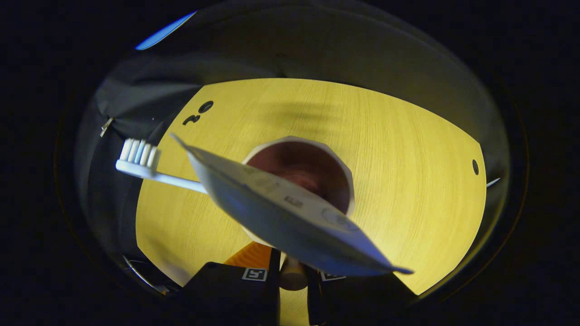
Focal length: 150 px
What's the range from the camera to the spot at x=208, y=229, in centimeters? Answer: approximately 22 centimeters
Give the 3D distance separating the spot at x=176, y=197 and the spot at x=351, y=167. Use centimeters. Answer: approximately 37 centimeters
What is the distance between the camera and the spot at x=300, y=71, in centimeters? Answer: approximately 28 centimeters
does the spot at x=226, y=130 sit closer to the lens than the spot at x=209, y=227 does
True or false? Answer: false
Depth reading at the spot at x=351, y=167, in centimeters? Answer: approximately 23 centimeters
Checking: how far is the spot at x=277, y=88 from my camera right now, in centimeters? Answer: approximately 32 centimeters
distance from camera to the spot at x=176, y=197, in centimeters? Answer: approximately 25 centimeters
